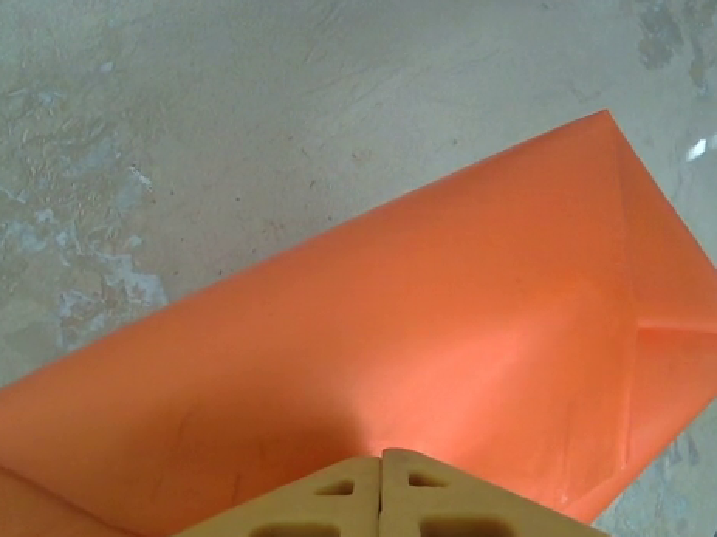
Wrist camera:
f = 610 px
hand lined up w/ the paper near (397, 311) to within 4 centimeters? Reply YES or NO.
YES.
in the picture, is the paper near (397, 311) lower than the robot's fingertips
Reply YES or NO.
NO.
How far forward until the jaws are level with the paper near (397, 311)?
Along the gripper's pointing direction, the paper near (397, 311) lies ahead of the fingertips by 1.9 centimeters.
